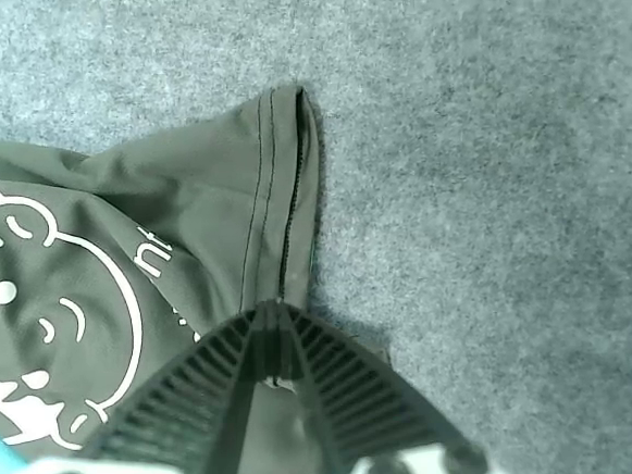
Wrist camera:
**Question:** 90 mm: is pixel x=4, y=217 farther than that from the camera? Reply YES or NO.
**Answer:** YES

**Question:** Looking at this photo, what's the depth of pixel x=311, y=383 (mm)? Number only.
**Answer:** 99

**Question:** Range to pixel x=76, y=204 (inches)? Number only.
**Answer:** 8.2

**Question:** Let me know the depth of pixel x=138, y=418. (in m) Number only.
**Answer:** 0.090

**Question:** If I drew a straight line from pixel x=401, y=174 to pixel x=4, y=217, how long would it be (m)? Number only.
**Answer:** 0.175

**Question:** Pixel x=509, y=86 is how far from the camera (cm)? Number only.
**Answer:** 23.2

